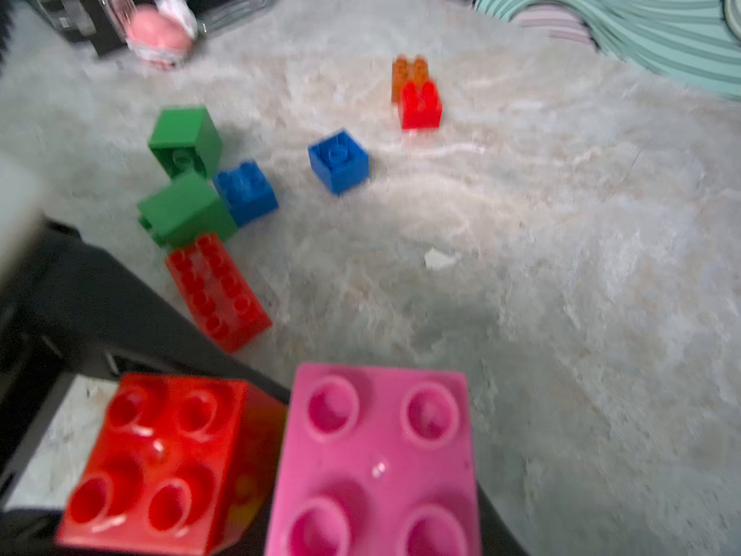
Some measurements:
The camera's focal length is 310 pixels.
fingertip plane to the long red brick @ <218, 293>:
9 cm.
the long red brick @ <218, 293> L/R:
Left.
